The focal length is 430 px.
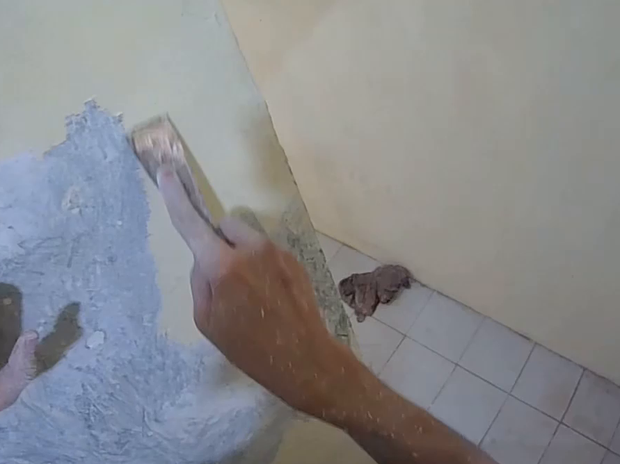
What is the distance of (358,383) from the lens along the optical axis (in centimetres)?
26.9

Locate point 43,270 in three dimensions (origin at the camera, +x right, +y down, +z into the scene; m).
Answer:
(-0.188, 0.027, 0.260)

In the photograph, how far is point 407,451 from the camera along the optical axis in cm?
27.7

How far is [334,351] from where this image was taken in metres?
0.269

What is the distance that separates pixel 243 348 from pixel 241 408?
35.6 centimetres

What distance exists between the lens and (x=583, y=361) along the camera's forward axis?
1901mm

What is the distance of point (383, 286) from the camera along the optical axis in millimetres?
2429

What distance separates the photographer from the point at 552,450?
5.807 ft

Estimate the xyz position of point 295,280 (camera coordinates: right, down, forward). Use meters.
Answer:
(-0.009, 0.031, 0.272)

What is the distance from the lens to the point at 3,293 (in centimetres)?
24.1

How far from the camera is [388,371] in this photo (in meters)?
2.255

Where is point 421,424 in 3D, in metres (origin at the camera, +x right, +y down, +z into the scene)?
(0.086, 0.140, 0.285)

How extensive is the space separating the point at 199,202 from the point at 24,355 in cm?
16.0

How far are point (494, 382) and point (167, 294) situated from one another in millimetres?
2072

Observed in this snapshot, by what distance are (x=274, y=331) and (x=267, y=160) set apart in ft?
0.642

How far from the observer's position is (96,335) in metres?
0.321
